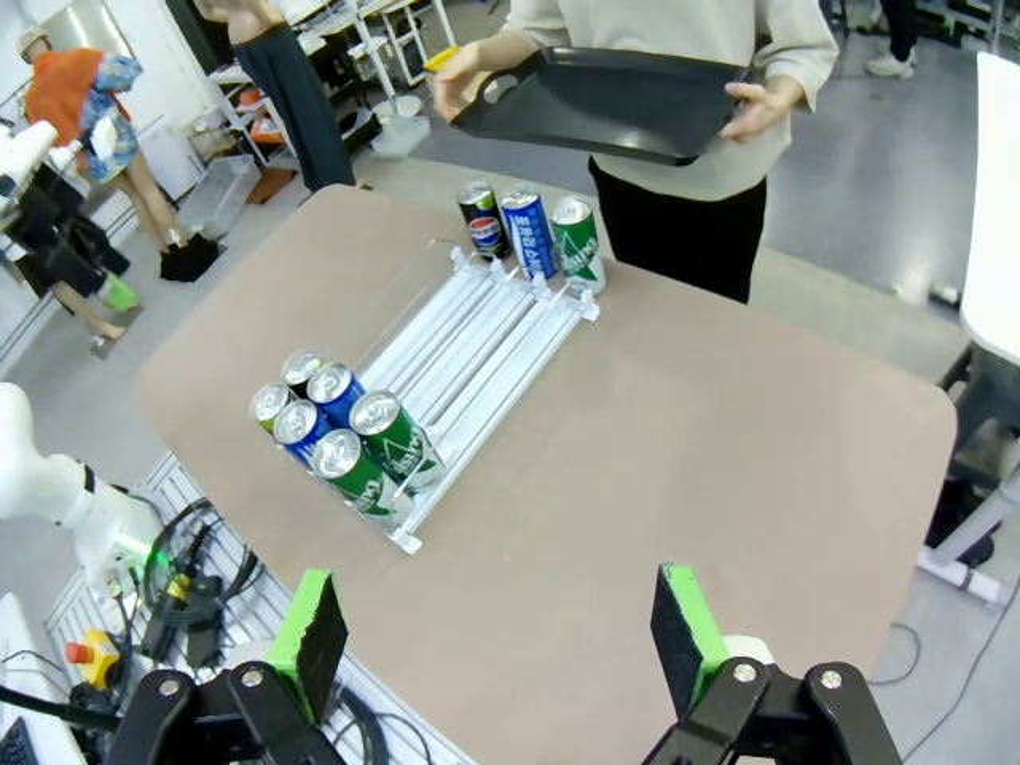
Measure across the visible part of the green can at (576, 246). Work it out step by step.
True size: about 5.1 cm
Edges: (557, 250), (598, 242)
Apparent size = sqrt((598 - 557)^2 + (250 - 242)^2) = 42 px
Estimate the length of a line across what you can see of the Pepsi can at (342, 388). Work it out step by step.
True size: about 4.8 cm
Edges: (321, 409), (355, 377)
Apparent size = sqrt((355 - 321)^2 + (409 - 377)^2) = 47 px
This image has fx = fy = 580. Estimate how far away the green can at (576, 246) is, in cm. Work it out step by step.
Distance = focal length * true size / apparent size = 580 * 5.1 / 42 = 70.4 cm
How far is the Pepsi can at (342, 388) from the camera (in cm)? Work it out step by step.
Distance = focal length * true size / apparent size = 580 * 4.8 / 47 = 59.2 cm
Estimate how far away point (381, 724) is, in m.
0.64
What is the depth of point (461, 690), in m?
0.51
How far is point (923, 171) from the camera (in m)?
1.94
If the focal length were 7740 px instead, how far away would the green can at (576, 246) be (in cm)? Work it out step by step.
Distance = focal length * true size / apparent size = 7740 * 5.1 / 42 = 939.9 cm
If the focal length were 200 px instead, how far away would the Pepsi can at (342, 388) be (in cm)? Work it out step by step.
Distance = focal length * true size / apparent size = 200 * 4.8 / 47 = 20.4 cm
